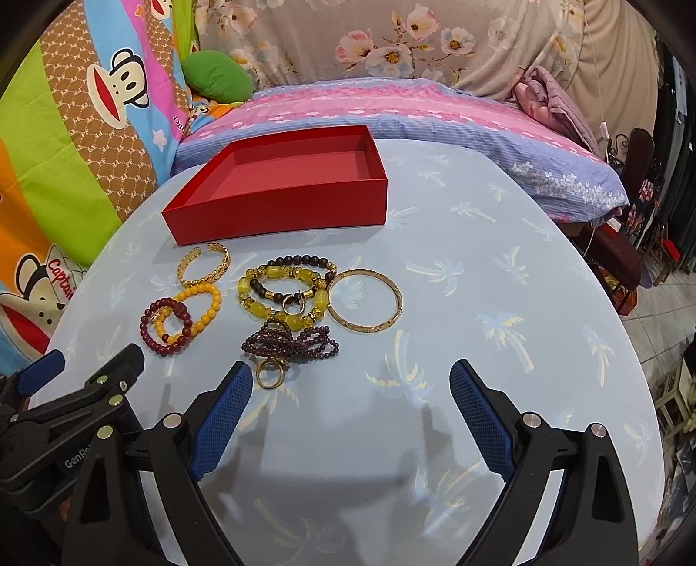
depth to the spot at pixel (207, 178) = 0.327 m.
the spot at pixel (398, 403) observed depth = 0.151 m.
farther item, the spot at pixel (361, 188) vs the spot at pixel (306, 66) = The spot at pixel (306, 66).
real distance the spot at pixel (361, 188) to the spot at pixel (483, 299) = 0.145 m.
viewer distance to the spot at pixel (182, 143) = 0.515 m.
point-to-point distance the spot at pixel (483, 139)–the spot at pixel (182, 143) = 0.729 m.
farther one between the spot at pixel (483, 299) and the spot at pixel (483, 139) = The spot at pixel (483, 139).
